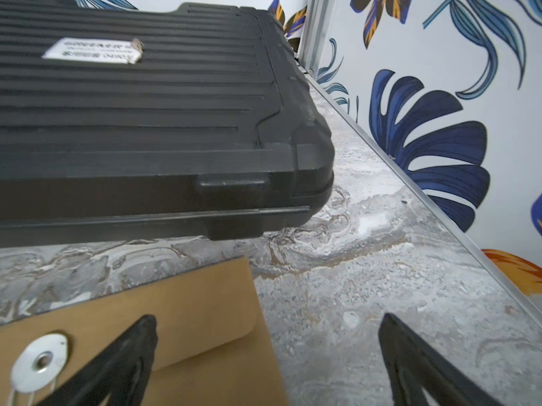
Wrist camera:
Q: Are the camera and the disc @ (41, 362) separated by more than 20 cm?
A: No.
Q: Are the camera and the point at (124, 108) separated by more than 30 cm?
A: No.
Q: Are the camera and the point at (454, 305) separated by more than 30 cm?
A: No.
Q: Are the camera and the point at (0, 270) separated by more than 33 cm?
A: No.
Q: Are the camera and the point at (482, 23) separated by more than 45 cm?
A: No.
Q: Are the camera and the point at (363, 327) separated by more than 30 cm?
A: No.
